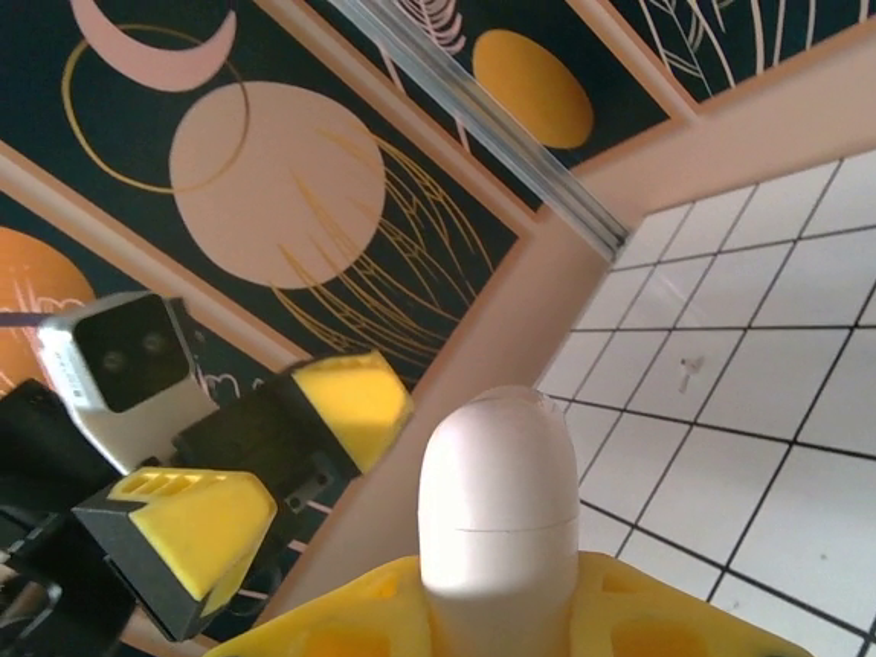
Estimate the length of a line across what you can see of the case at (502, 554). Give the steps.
Real span ≈ 2.1 cm
Opposite edges: (420, 554), (577, 554)
Apparent span = 577 - 420 = 157 px
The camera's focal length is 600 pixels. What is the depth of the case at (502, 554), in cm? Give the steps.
Depth = focal length · real span / apparent span = 600 · 2.1 / 157 = 8.0 cm
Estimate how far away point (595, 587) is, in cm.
8.2
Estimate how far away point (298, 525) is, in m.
0.27
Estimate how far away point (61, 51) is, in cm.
64.2
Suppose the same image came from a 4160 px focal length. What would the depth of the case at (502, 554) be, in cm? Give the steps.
Depth = focal length · real span / apparent span = 4160 · 2.1 / 157 = 55.6 cm
